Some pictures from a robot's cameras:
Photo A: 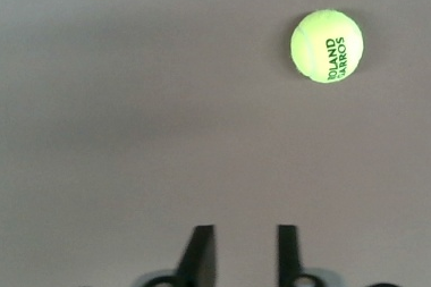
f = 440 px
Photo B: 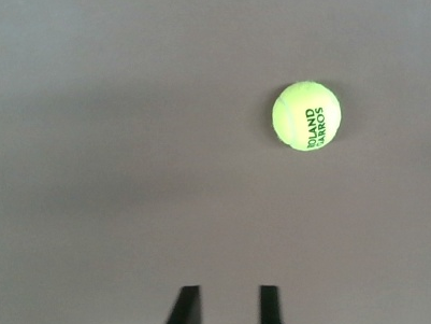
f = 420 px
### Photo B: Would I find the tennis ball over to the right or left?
right

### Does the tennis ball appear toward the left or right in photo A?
right

